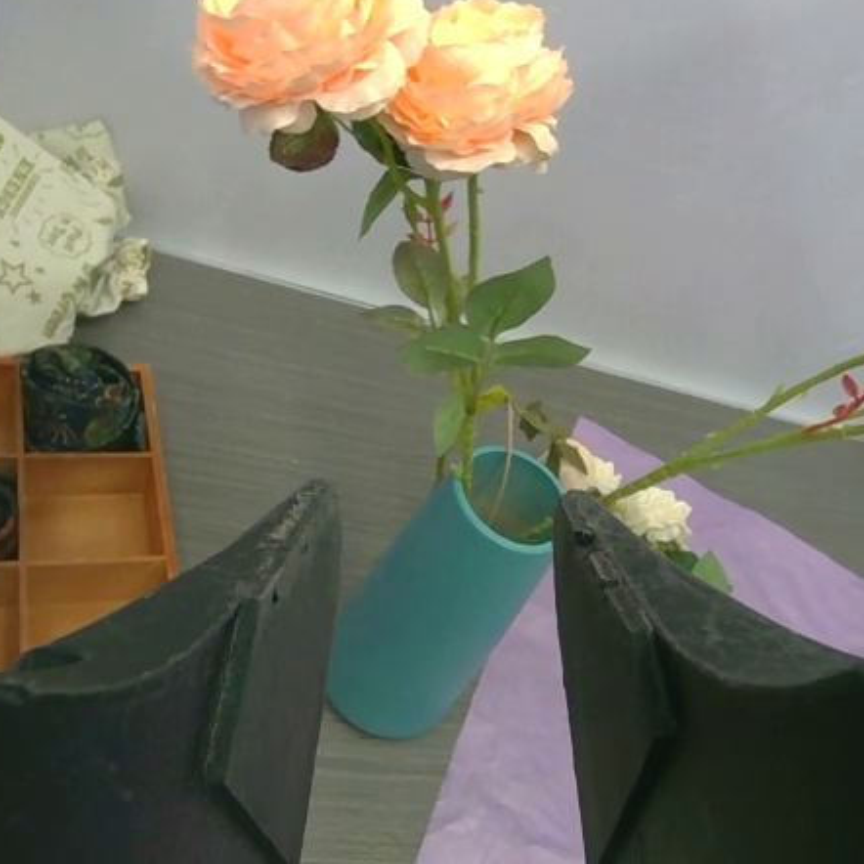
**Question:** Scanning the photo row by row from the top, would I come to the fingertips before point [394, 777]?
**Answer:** Yes.

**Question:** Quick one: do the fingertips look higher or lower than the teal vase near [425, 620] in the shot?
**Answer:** In the shot, the fingertips appear higher than the teal vase near [425, 620].

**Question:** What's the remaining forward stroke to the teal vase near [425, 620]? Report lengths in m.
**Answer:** Close to 0.129 m.

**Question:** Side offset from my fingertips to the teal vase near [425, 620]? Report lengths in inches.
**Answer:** Just about 0.6 in to the left.

